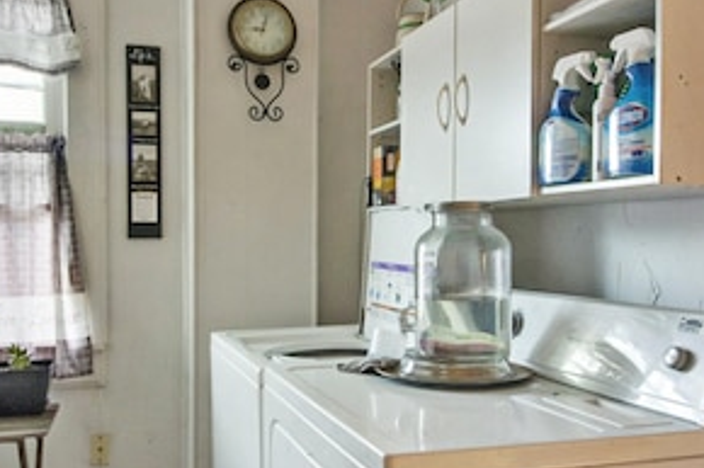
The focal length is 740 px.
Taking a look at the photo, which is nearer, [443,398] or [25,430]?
[443,398]

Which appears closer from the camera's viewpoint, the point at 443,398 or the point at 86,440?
the point at 443,398

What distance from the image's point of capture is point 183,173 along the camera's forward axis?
278 centimetres

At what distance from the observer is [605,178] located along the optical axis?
4.51 ft

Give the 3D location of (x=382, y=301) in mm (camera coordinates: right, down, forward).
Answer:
(92, 216, 2328)

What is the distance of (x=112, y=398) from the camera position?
2.73 metres

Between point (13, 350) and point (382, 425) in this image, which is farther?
point (13, 350)

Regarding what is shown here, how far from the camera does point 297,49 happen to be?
2.78 metres

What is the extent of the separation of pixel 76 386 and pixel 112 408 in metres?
0.16

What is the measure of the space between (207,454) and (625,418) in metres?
1.84

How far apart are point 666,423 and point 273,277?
1762mm

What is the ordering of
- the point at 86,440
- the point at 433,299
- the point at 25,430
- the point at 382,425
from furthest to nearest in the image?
the point at 86,440 > the point at 25,430 > the point at 433,299 > the point at 382,425

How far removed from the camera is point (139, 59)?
9.08 ft

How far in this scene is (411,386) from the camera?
4.73ft

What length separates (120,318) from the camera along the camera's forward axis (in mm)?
2739

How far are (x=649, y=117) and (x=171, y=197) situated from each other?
6.38 feet

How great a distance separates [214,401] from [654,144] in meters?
1.53

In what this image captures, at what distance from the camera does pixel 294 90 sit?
2.78 metres

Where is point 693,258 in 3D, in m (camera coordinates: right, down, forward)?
(0.69, 0.05, 1.54)

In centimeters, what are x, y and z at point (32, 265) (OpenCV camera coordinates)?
(-115, 11, 261)

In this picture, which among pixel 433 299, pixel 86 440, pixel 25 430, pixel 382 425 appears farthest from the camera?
pixel 86 440

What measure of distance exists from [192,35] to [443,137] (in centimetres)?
117

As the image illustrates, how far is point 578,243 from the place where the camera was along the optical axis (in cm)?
192
